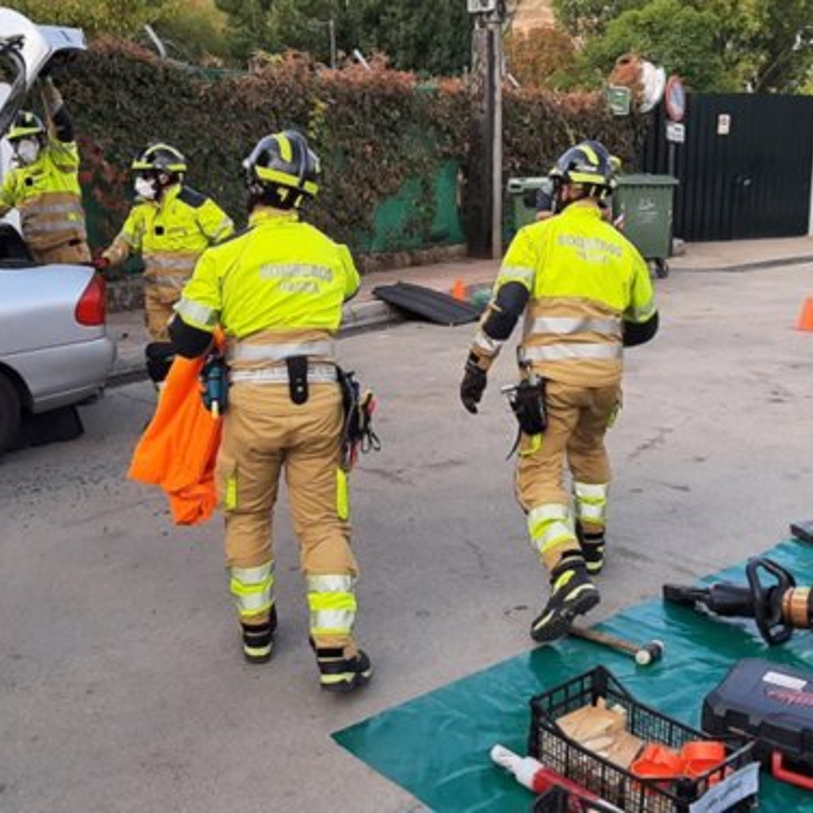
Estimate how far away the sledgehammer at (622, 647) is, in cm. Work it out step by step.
Edge pixels: (570, 636), (664, 654)
Real size parallel to the image plane ≈ 34.8 cm
Size in the image = √((664 − 570)² + (654 − 636)²) = 96 px
Focal length ≈ 1150 px
Distance from the camera = focal length × real size ÷ size in the image = 1150 × 34.8 ÷ 96 = 416.9 cm
